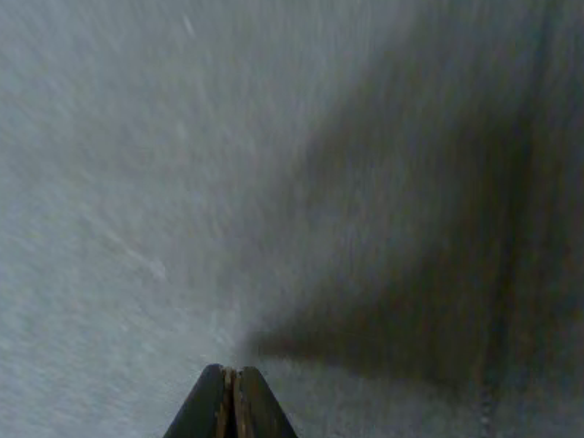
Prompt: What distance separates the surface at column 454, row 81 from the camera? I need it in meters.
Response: Roughly 0.095 meters from the viewpoint.

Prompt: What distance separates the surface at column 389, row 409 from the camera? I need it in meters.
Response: Roughly 0.110 meters from the viewpoint.

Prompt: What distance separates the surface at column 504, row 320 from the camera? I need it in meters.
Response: Roughly 0.102 meters from the viewpoint.

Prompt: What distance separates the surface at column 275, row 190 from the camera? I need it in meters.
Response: Roughly 0.106 meters from the viewpoint.

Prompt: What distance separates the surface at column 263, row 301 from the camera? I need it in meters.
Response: Roughly 0.111 meters from the viewpoint.

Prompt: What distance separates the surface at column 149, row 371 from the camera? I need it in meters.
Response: Roughly 0.121 meters from the viewpoint.

